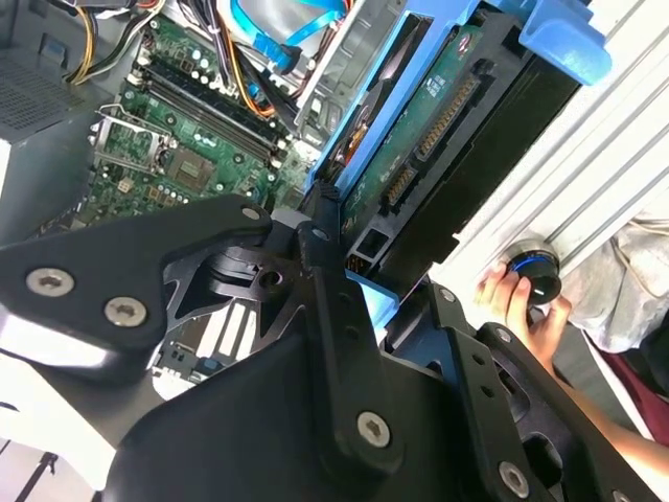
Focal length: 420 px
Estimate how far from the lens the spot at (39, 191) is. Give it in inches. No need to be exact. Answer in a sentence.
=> Looking through the camera, the spot at (39, 191) is about 14 in away.
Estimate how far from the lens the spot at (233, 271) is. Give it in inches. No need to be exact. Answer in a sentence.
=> Looking through the camera, the spot at (233, 271) is about 4 in away.
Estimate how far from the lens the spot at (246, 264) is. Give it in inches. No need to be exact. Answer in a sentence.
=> Looking through the camera, the spot at (246, 264) is about 4 in away.
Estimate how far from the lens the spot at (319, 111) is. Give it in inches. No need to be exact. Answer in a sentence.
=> Looking through the camera, the spot at (319, 111) is about 16 in away.
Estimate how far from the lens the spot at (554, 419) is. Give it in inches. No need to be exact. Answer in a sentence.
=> Looking through the camera, the spot at (554, 419) is about 4 in away.
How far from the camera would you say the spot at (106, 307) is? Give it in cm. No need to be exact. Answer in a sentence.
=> The spot at (106, 307) sits 7 cm from the camera.
